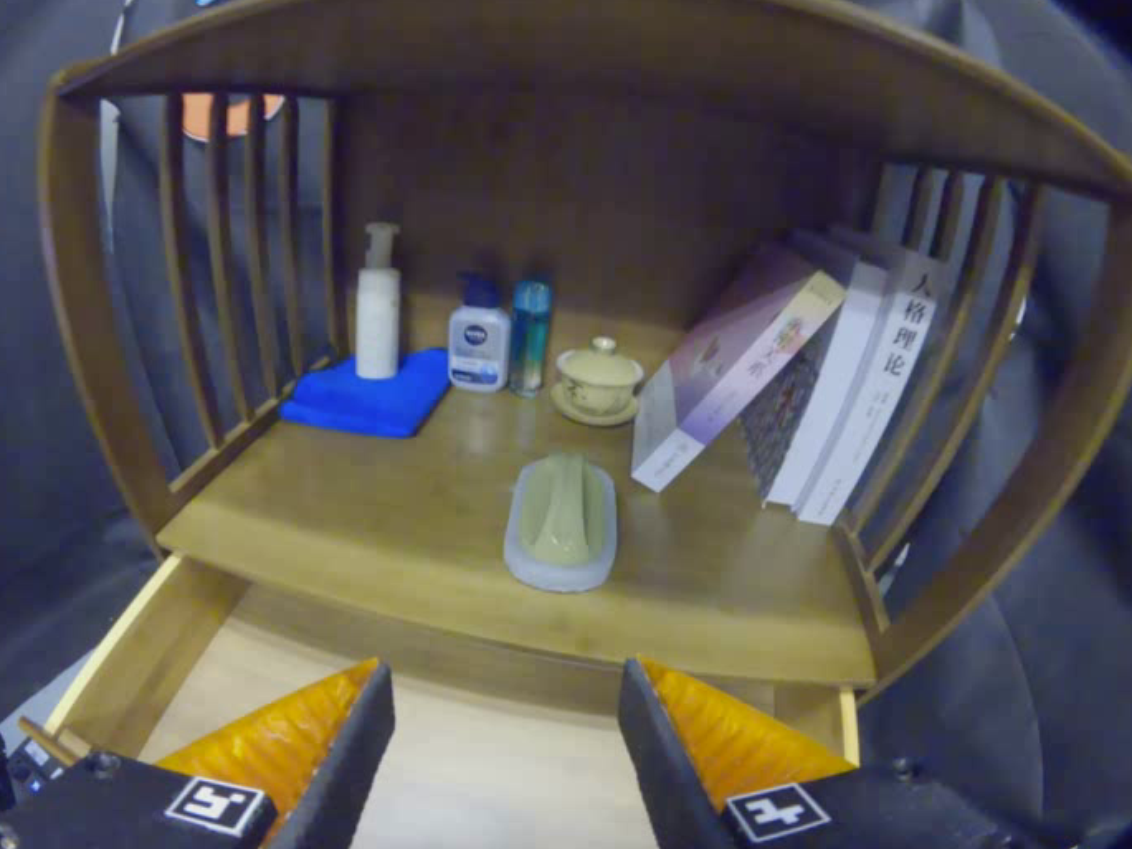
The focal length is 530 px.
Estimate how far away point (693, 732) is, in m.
0.101
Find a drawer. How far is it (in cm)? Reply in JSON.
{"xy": [476, 783], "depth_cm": 31.0}
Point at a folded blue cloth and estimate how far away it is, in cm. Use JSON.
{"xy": [369, 395], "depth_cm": 49.0}
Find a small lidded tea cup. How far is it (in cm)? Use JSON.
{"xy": [599, 379], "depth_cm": 47.8}
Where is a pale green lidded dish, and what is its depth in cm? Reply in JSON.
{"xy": [562, 519], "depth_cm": 32.6}
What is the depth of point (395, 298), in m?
0.512
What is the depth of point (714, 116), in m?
0.357
